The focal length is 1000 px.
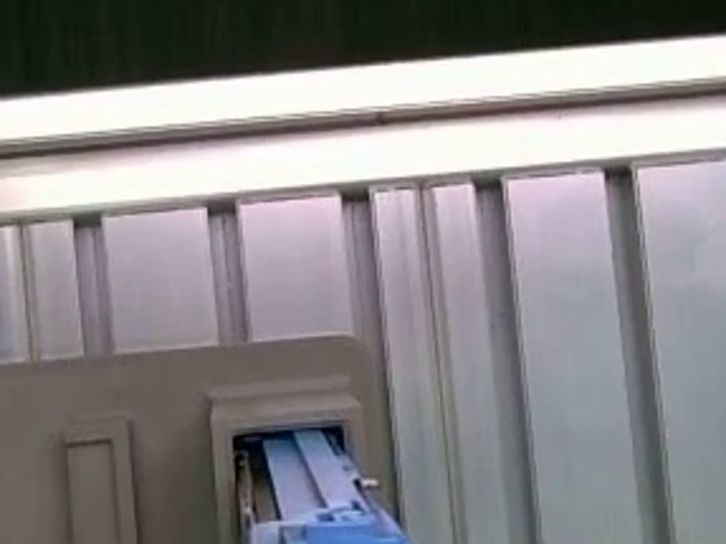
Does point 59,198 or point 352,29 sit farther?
point 352,29

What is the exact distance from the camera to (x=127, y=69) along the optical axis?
3.522ft

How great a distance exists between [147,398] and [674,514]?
160 mm

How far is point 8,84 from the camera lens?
105.4 cm

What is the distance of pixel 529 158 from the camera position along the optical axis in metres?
0.305

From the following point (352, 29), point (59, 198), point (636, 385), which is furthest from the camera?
point (352, 29)

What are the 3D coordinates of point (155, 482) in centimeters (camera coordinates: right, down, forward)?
(-5.9, 5.9, 28.1)

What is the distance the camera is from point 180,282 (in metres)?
0.292

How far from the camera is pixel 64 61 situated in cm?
106.3

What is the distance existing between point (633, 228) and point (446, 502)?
9.9 centimetres

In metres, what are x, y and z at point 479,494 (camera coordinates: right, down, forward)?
(0.034, 0.065, 0.303)

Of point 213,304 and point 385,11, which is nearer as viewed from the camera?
point 213,304

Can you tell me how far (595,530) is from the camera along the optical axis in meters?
0.308

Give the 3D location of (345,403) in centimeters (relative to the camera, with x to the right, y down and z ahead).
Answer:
(-0.5, 3.6, 27.8)

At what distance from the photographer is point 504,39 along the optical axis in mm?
1135

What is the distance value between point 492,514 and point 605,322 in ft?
0.218

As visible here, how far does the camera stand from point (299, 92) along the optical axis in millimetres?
295

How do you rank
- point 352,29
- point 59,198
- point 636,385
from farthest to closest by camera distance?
point 352,29 > point 636,385 > point 59,198

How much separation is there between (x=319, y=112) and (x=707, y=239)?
12.3cm

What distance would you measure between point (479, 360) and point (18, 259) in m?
0.139

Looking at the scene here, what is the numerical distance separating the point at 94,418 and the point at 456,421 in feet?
0.346

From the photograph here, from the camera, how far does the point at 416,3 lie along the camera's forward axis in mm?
1120
